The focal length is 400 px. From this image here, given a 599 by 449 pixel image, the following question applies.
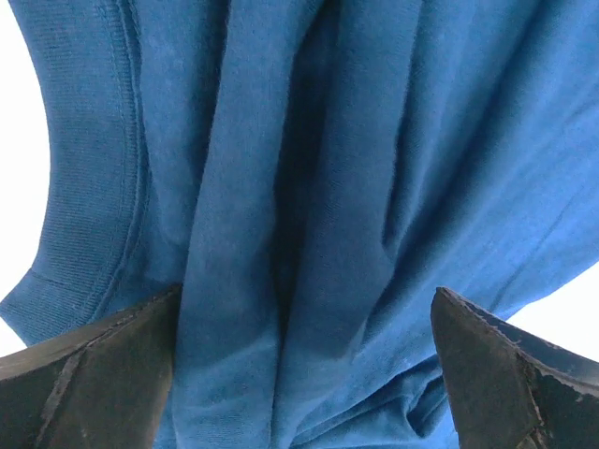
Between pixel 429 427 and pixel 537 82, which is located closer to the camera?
pixel 537 82

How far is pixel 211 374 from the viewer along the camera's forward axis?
130 mm

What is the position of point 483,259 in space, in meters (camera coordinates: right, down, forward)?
(0.084, 0.016, 0.177)

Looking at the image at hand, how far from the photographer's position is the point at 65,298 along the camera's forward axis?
130 mm

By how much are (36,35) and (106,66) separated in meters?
0.016

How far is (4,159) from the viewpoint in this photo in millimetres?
115

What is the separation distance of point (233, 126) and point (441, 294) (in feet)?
0.285

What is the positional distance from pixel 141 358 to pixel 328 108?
0.088 metres

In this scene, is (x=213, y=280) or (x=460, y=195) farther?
(x=460, y=195)

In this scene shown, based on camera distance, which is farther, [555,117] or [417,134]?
[555,117]

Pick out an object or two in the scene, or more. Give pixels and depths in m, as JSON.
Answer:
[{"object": "ribbed collar", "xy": [105, 187], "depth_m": 0.120}]

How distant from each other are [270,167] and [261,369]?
71 millimetres

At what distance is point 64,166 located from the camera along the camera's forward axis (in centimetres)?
11.6

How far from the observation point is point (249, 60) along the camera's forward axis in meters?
0.098

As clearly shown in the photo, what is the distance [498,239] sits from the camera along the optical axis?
17.4 centimetres

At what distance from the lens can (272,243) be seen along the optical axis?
12.9cm

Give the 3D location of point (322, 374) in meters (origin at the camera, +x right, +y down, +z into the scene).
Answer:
(0.009, 0.055, 0.146)

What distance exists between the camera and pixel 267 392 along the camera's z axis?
148 mm
